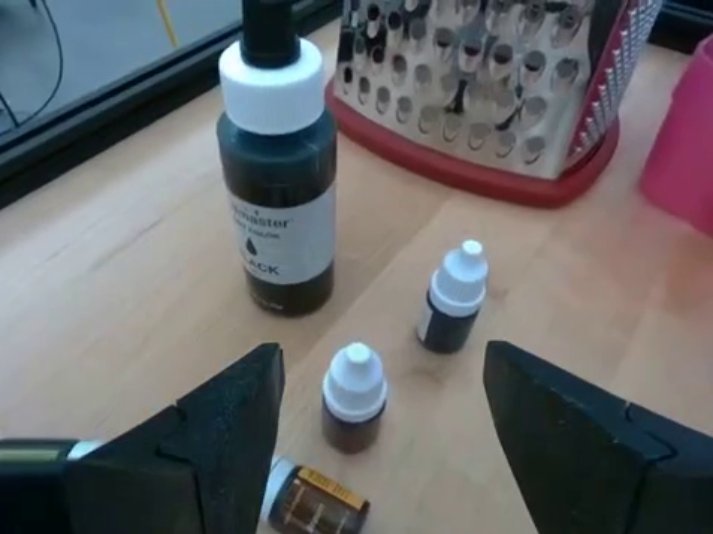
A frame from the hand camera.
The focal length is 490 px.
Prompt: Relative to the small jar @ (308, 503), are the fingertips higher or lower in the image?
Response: In the image, the fingertips appear higher than the small jar @ (308, 503).

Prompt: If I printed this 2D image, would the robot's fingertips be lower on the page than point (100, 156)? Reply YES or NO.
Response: YES.

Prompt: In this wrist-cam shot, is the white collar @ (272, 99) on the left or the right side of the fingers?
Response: Left, as far as I can tell.

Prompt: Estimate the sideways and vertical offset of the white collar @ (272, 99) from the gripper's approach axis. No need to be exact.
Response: It's 3 cm to the left and 6 cm up.

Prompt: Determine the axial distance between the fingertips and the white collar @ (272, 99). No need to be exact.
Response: About 3 cm, forward only.

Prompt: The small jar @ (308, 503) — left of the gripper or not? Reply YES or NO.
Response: YES

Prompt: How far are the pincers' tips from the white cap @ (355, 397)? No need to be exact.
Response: Approximately 2 cm.

